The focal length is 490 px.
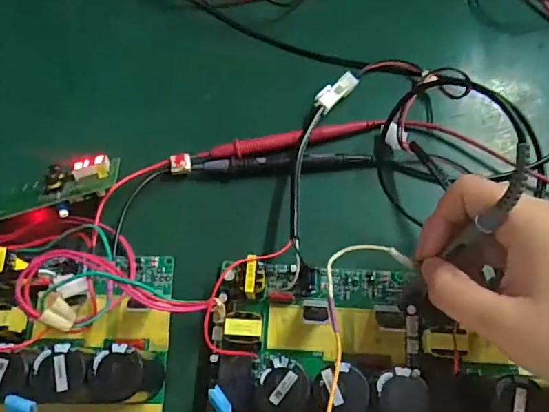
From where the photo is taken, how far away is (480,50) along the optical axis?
400 mm

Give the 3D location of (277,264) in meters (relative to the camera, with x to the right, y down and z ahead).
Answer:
(0.002, 0.040, 0.332)

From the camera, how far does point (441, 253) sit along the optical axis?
0.267 m

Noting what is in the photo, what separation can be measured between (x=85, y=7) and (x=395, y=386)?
15.67 inches

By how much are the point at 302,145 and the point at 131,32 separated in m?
0.219

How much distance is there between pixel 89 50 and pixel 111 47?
0.066 feet

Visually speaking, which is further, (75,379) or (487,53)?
(487,53)

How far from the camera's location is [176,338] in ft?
1.046

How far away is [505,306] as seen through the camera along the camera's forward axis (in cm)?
22.9

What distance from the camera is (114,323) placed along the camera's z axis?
1.056ft

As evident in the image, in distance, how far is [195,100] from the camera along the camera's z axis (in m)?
0.483

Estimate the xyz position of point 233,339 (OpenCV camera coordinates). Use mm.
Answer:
(-25, 80, 297)

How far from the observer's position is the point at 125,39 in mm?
456

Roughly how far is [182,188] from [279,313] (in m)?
0.120

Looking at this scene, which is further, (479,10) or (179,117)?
(179,117)

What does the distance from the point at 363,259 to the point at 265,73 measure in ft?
0.770

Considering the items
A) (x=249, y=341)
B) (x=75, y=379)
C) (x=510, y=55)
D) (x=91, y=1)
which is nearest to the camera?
(x=75, y=379)

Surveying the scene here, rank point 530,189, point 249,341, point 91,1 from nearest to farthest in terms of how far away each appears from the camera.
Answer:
1. point 249,341
2. point 530,189
3. point 91,1

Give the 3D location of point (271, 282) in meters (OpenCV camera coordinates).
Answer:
(-0.002, 0.051, 0.328)

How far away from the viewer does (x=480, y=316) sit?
0.233 meters

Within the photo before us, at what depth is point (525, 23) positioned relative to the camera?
15.55 inches

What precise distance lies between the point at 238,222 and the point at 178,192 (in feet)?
0.170
